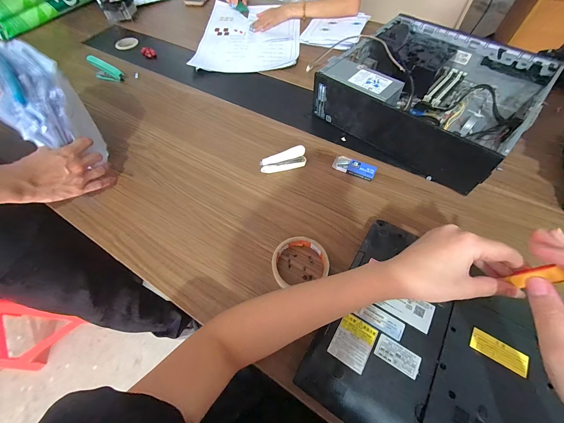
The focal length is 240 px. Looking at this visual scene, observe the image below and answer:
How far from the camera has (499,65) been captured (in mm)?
547

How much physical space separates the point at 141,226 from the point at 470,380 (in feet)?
1.72

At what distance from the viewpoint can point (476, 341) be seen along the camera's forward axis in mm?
297

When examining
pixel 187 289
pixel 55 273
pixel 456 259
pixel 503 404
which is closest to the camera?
pixel 456 259

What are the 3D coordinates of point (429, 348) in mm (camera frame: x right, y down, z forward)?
(179, 166, 295)

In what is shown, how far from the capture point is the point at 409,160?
0.49m

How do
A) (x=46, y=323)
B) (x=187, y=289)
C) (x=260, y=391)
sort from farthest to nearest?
(x=46, y=323) → (x=260, y=391) → (x=187, y=289)

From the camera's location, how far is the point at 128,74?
2.246 feet

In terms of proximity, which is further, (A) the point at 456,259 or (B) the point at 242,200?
(B) the point at 242,200

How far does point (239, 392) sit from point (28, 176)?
48.0 cm

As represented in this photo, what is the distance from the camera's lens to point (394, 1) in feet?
4.78

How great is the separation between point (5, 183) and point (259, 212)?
36.5 cm

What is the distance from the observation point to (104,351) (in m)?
1.06

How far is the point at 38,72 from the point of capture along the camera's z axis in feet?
1.32

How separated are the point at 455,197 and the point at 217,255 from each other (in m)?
0.45

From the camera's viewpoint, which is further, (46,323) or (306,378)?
(46,323)

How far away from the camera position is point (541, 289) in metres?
0.19

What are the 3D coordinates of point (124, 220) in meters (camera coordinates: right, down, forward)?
(-0.293, 0.017, 0.450)

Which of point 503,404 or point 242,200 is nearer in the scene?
point 503,404

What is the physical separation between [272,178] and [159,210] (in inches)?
8.76

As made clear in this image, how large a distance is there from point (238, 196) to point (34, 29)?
1.08 metres

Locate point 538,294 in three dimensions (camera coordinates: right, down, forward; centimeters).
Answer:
(20.2, 6.5, 19.1)

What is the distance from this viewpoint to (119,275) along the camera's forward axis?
646mm
